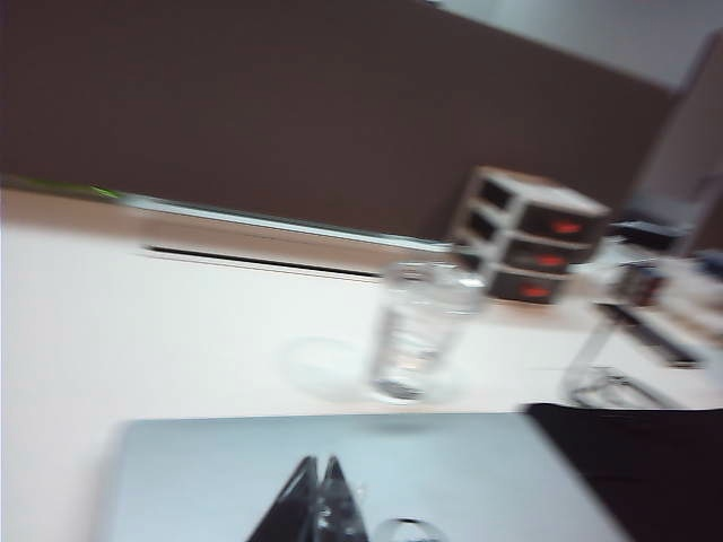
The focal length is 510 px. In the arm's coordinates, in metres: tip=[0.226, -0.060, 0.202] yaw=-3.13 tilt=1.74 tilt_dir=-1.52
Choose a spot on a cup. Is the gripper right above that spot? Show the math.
Cup: pixel (420, 330)
Where the gripper would land: below the picture
Error right in the picture ≈ 0.072 m
Error up in the picture ≈ 0.296 m
Picture right, in the arm's axes = (cos(yaw), sin(yaw)) = (cos(-3.13), sin(-3.13)) = (-1.000, -0.012)
Picture up, in the arm's axes = (-sin(yaw), cos(yaw)) = (0.012, -1.000)
Move = error right * picture right + error up * picture up = 0.072 * (-1.000, -0.012) + 0.296 * (0.012, -1.000) = (-0.068, -0.297) m
Target = tip + move = (0.226, -0.060) + (-0.068, -0.297) = (0.158, -0.357) m
Distance to move = sqrt((-0.068)^2 + (-0.297)^2) = 0.305 m
Lined up (within 0.02 m)? 0.305 >= 0.02, so no
